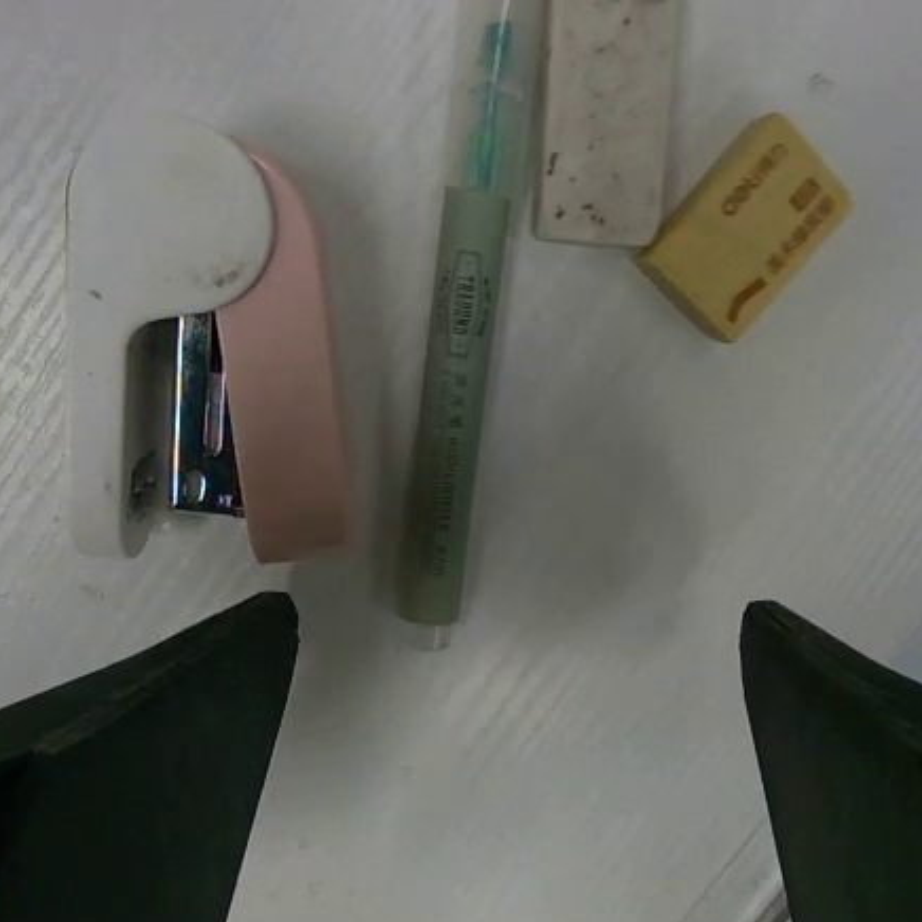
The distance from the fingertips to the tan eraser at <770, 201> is 8.3 cm.
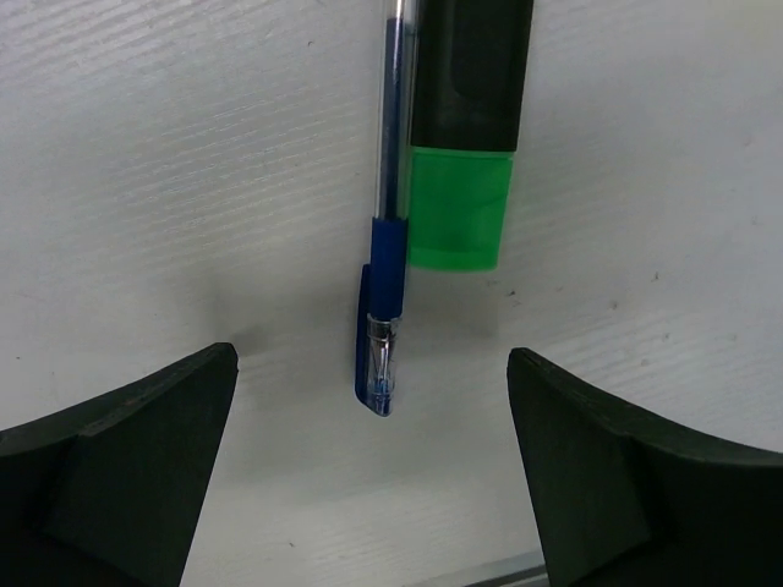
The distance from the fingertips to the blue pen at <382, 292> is 2.2 cm.
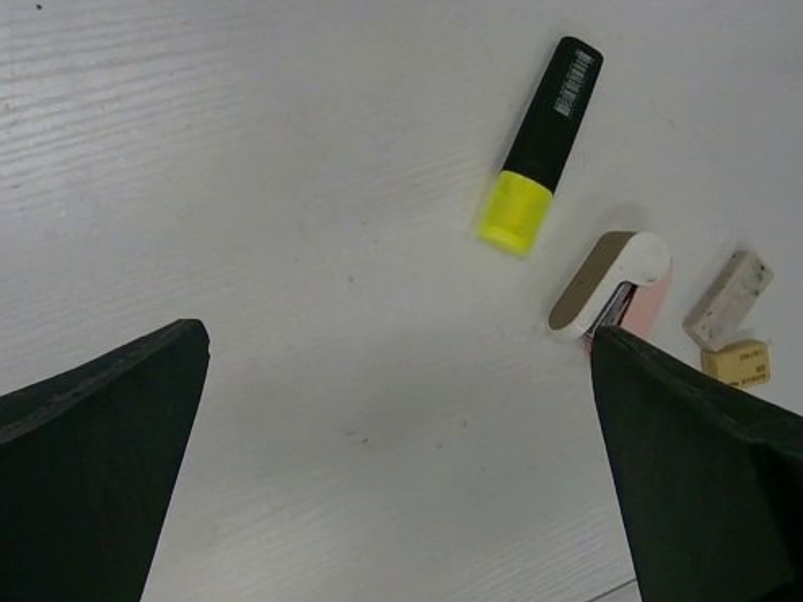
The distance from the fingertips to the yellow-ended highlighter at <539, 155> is 16.5 cm.
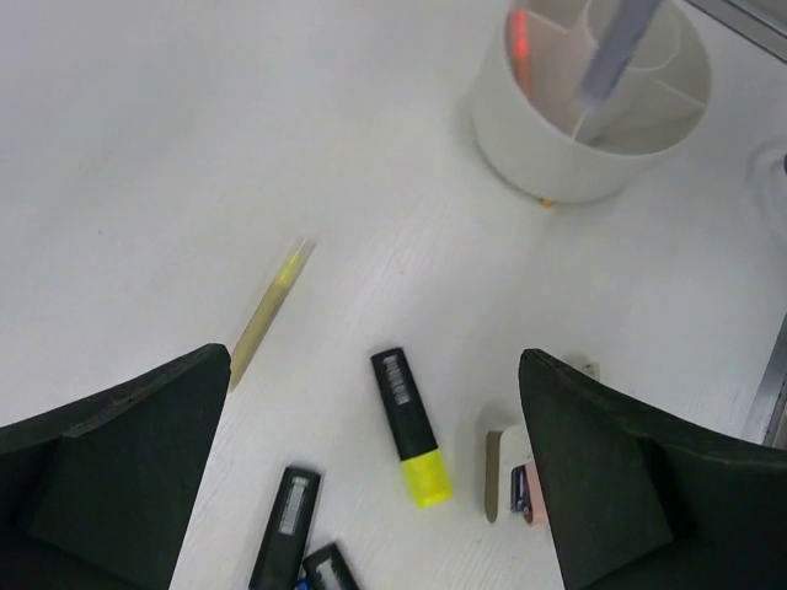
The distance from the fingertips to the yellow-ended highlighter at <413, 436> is 18.2 cm.
